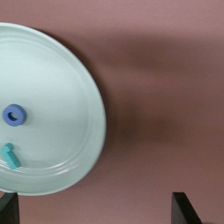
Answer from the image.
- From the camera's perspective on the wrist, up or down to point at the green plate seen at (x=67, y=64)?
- up
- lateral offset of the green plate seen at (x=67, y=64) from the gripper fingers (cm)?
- left 3.6 cm
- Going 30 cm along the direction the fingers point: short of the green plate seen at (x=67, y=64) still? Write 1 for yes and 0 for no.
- 0
